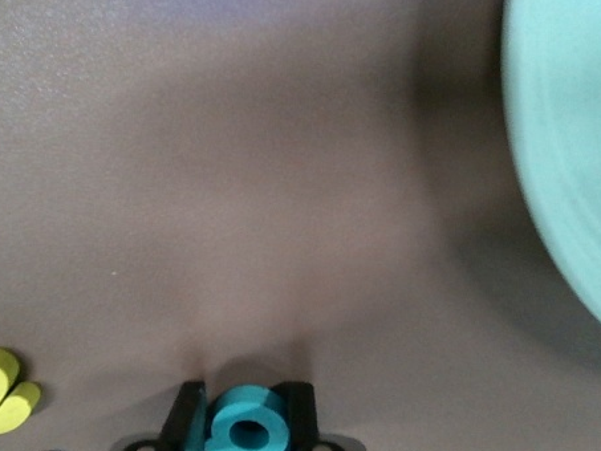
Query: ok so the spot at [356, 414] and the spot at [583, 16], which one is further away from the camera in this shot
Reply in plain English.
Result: It would be the spot at [356, 414].
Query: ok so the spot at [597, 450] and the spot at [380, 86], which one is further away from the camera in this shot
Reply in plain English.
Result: It would be the spot at [597, 450].
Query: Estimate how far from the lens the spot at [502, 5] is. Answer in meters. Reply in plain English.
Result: Roughly 0.128 meters from the viewpoint.
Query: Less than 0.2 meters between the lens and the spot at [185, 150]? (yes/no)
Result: Yes.
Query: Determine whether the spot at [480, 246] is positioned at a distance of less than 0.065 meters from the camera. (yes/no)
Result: No.
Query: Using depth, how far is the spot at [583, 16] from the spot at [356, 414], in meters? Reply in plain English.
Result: Straight line: 0.126 meters.
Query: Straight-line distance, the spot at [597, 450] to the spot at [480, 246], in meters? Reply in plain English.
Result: Estimated: 0.088 meters.
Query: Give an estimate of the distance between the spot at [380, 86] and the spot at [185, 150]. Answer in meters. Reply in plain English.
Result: Around 0.053 meters.
